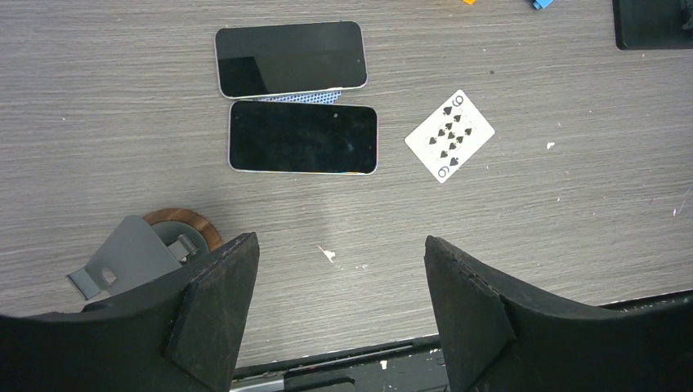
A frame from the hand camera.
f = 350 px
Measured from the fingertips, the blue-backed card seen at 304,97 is 0.24 metres away.
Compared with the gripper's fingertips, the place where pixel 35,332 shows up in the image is lower.
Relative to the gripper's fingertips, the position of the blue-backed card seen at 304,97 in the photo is higher.
